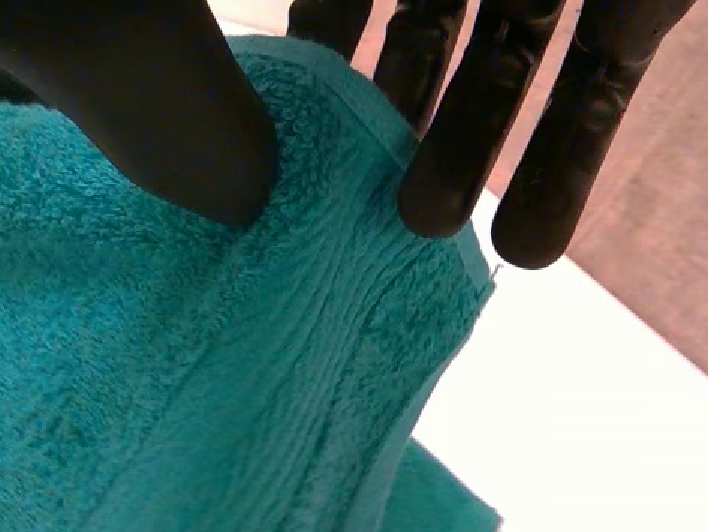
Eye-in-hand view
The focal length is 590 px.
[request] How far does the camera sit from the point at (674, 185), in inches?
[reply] 24.9in
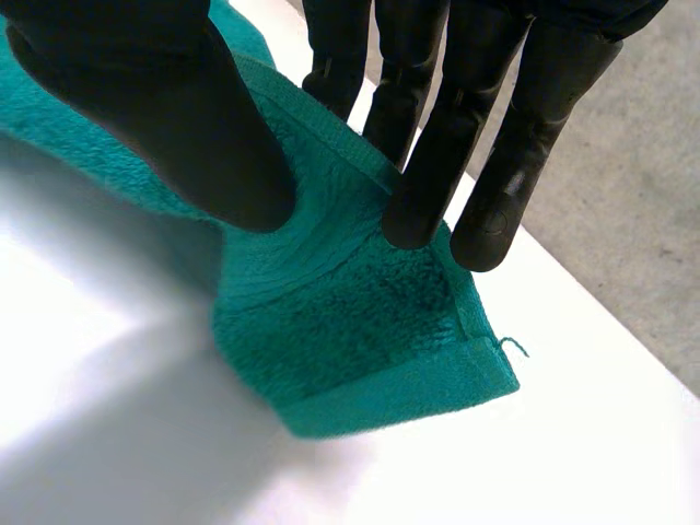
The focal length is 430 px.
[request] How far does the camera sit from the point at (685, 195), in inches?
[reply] 21.4in
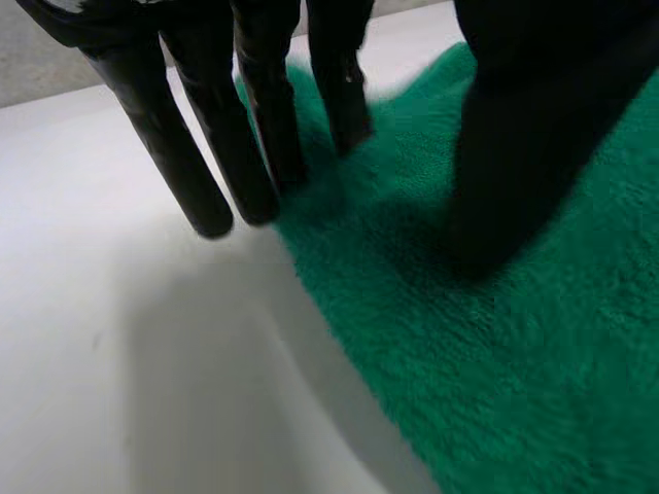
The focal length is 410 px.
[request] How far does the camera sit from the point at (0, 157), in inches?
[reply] 14.3in
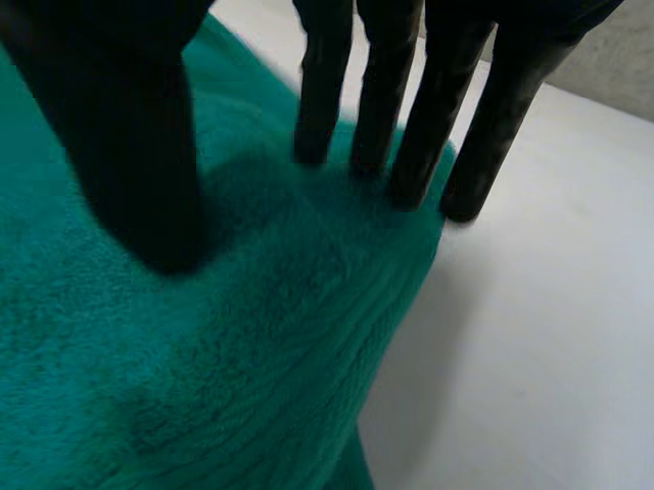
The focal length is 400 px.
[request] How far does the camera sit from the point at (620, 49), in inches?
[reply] 19.2in
